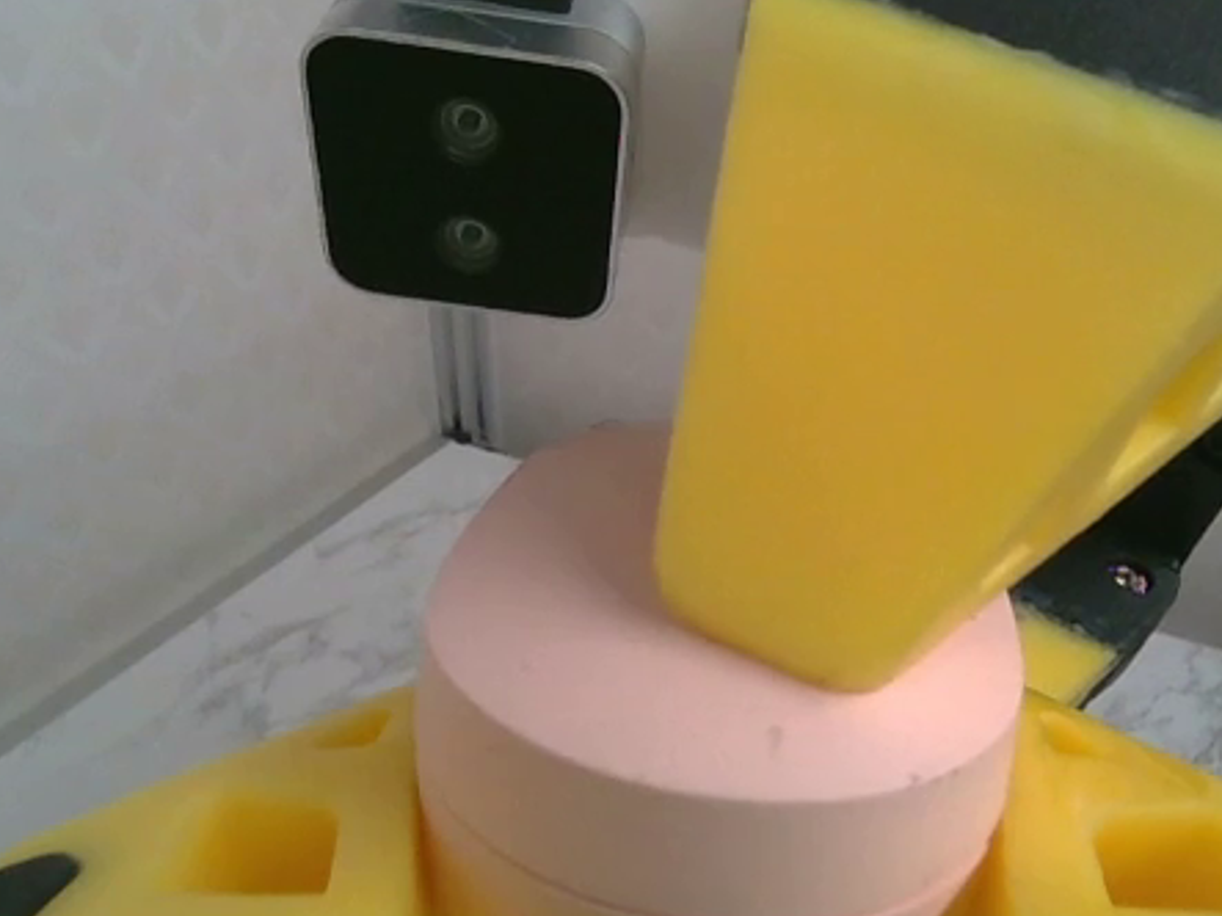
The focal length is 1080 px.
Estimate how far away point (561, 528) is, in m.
0.08
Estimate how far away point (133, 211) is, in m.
0.60
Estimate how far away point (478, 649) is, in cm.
6.2
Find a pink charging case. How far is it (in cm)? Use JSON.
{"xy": [702, 856], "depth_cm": 5.4}
